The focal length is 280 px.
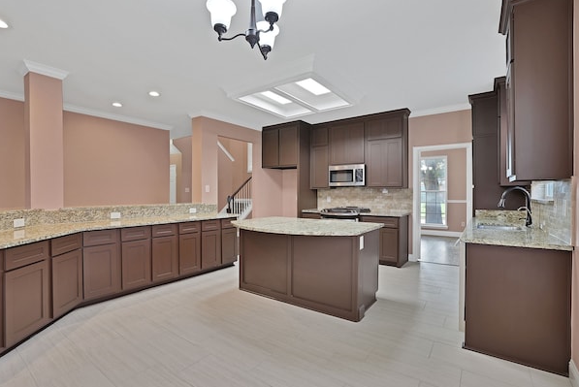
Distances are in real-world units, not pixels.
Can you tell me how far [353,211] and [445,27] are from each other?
126 inches

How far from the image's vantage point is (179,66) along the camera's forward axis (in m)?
3.22

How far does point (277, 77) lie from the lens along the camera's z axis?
3.31 meters

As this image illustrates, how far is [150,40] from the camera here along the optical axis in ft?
8.80

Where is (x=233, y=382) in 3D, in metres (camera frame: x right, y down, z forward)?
(-0.37, 1.24, 1.81)

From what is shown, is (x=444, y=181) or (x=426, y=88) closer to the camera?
(x=426, y=88)

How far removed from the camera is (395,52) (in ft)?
9.62

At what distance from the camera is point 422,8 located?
2.24m

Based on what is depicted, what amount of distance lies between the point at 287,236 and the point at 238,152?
7208 millimetres

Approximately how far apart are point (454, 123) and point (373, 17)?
310 centimetres

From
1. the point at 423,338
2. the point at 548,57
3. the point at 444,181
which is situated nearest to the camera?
the point at 548,57

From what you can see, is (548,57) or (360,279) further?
(360,279)

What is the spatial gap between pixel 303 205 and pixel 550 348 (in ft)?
13.9

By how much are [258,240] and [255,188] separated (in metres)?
3.01

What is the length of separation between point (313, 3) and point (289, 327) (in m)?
2.72

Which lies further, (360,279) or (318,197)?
(318,197)

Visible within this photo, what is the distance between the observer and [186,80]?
11.8 feet

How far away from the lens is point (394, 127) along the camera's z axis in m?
4.99

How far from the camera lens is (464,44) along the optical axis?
9.07ft

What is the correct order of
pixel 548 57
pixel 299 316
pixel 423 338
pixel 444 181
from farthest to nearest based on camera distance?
1. pixel 444 181
2. pixel 299 316
3. pixel 423 338
4. pixel 548 57

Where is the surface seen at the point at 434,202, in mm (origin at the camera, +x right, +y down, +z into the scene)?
(4234, 262, 8294)

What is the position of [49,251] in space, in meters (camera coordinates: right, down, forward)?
(-2.20, 0.53, 2.54)

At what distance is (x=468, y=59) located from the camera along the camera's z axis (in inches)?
121
